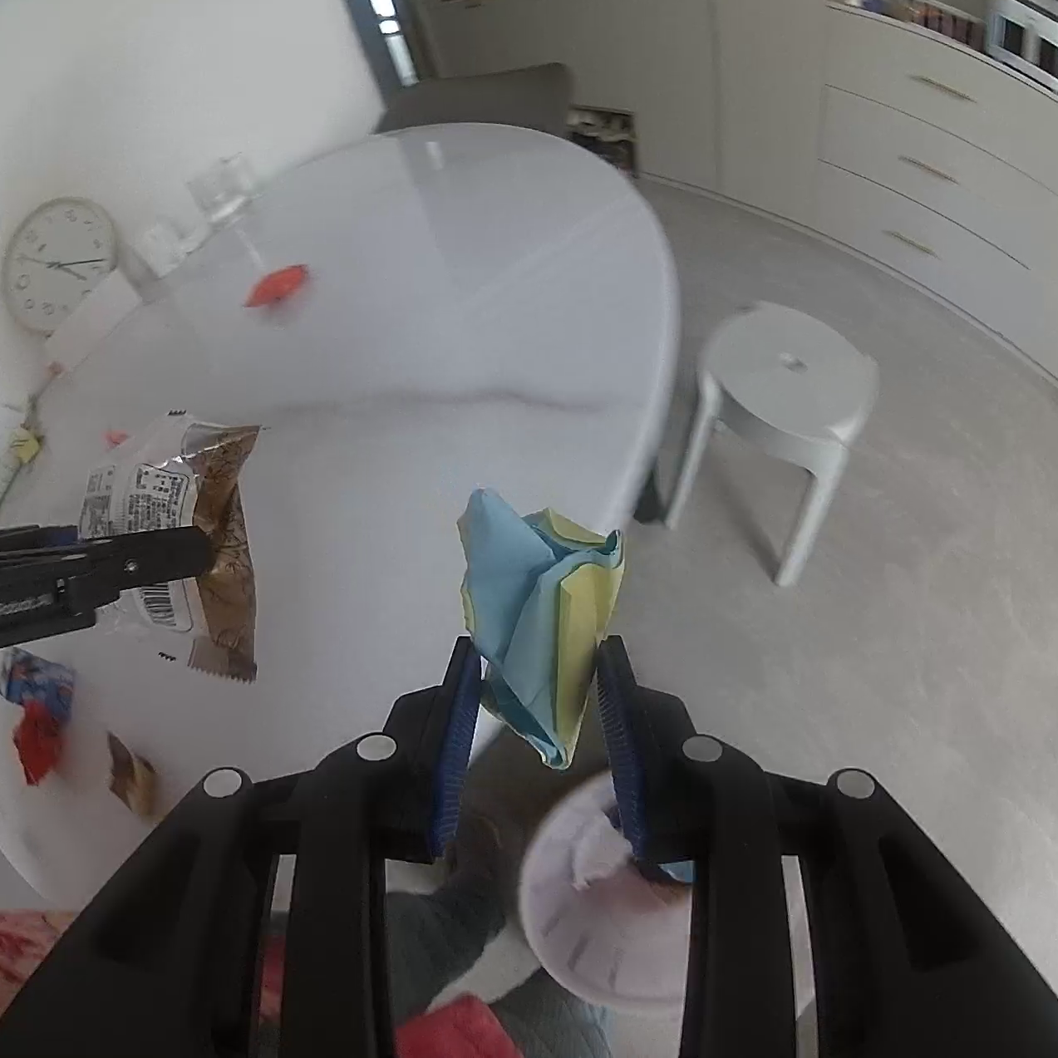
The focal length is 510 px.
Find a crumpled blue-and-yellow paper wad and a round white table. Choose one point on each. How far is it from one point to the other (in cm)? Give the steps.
Crumpled blue-and-yellow paper wad: at (539, 618), depth ≈ 11.3 cm
Round white table: at (456, 253), depth ≈ 42.8 cm
Gap in the image plane ≈ 28.6 cm
Depth gap = 42.8 - 11.3 = 31.5 cm
Distance = √(gap in the image plane² + depth gap²) = √(28.6² + 31.5²) = 42.5 cm
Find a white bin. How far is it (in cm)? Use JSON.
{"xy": [597, 934], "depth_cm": 41.5}
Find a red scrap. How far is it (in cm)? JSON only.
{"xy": [278, 283], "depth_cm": 44.0}
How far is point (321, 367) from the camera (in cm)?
38.5
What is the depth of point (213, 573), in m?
0.161
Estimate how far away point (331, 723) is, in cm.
24.5
